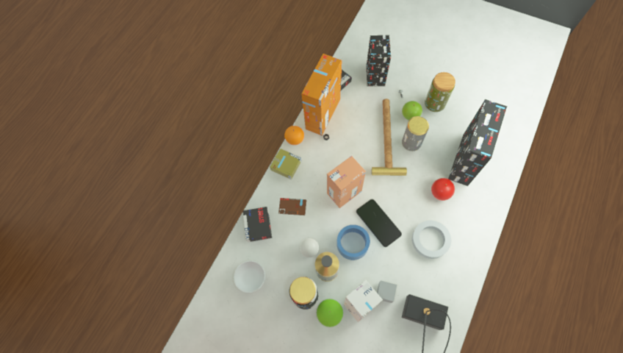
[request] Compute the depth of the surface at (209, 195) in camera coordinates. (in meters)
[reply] ~2.28 m
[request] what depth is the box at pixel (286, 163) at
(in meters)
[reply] ~1.37 m
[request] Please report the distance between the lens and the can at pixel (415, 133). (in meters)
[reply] ~1.29 m
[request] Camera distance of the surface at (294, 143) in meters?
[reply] ~1.39 m
